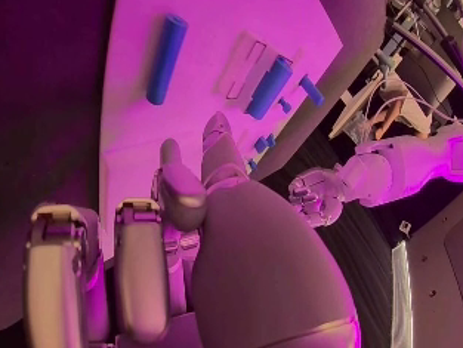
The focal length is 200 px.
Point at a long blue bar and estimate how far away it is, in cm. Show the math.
Pixel: (169, 59)
Opposite edges: (152, 104), (178, 17)
Size in pixels = sqrt((178 - 152)^2 + (104 - 17)^2) = 91 px
Physical size: about 5.0 cm
Depth = focal length * physical size / size in pixels = 200 * 5.0 / 91 = 11.0 cm
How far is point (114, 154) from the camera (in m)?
0.16
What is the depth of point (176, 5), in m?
0.10
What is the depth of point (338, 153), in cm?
231.4
